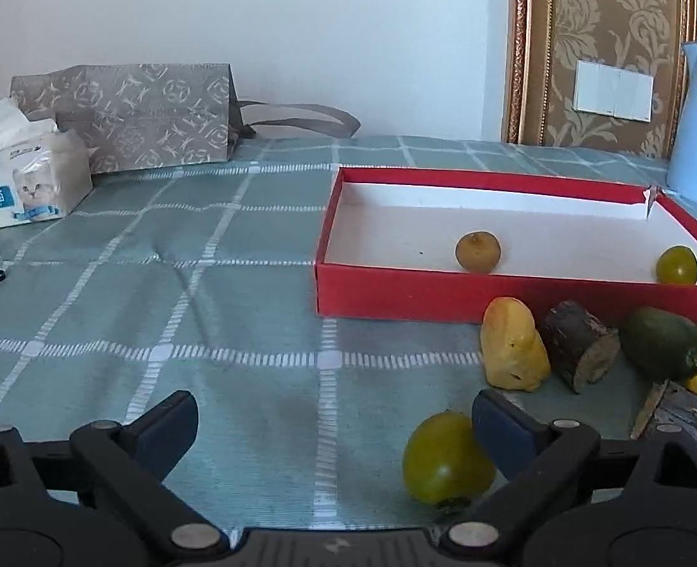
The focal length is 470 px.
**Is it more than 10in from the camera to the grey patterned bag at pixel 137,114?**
Yes.

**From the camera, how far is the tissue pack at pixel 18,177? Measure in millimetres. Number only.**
368

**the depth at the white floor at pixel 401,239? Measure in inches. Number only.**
14.1

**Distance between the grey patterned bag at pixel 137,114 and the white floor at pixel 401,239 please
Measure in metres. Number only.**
0.351

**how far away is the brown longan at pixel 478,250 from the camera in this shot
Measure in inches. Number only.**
11.6

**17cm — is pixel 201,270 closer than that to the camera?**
No.

